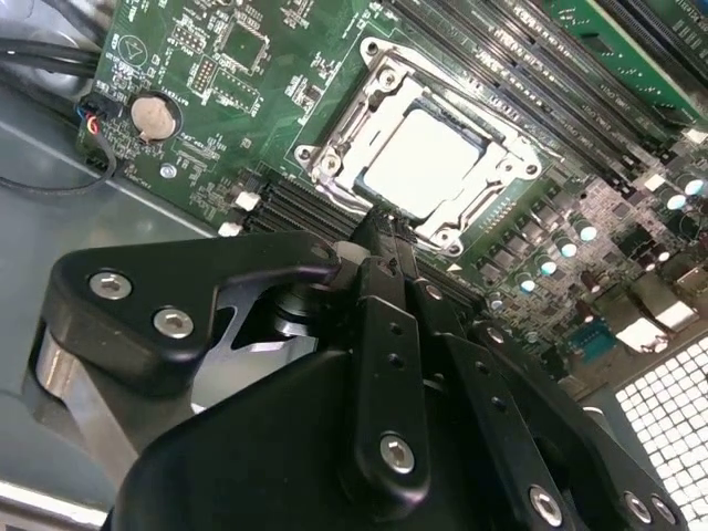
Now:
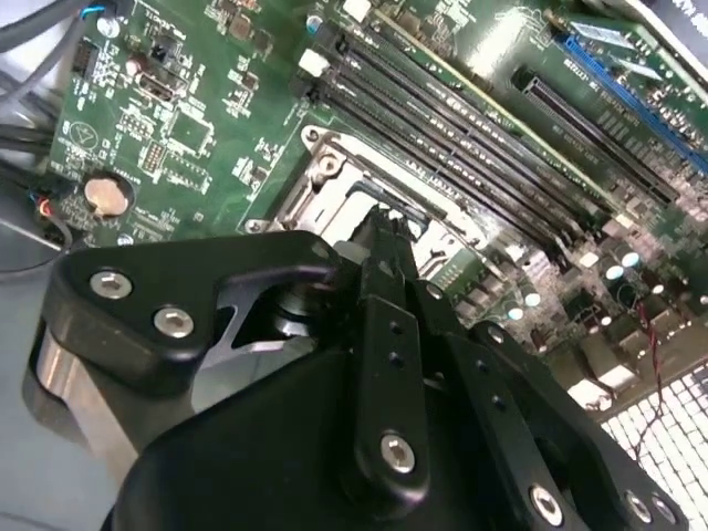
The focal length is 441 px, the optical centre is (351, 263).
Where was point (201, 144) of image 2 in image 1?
[255, 60]
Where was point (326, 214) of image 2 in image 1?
[382, 135]
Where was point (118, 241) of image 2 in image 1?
[161, 172]
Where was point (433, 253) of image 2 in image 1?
[488, 183]
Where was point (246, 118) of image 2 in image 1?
[303, 30]
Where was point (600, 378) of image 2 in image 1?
[657, 317]
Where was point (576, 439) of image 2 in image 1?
on the gripper
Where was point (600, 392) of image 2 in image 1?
[656, 332]
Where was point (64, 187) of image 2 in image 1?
[111, 107]
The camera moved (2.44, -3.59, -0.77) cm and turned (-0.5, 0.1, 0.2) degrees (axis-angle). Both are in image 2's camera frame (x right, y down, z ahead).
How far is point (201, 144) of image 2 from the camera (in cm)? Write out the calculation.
Same point in image 1: (255, 60)
Lens distortion: small
Corrected for the turn = (255, 60) rotated by (0.5, -0.1, -0.2) degrees = (253, 56)
Shift in y = 56 − 144 = -88 px
Pixels from centre = 56 − 263 = -207 px
Depth = (focal length × move down − pixels from centre × move ahead) / shift = (441 × (-3.59) − (-207) × (-0.77)) / (-88) = (-1583.19 − 159.39) / (-88) = -1742.58 / (-88) = 19.8 cm
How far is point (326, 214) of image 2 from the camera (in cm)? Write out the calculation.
Same point in image 1: (382, 135)
Lens distortion: small
Corrected for the turn = (382, 135) rotated by (0.5, -0.1, -0.2) degrees = (381, 131)
Shift in y = 131 − 214 = -83 px
Pixels from centre = 131 − 263 = -132 px
Depth = (focal length × move down − pixels from centre × move ahead) / shift = (441 × (-3.59) − (-132) × (-0.77)) / (-83) = (-1583.19 − 101.64) / (-83) = -1684.83 / (-83) = 20.3 cm
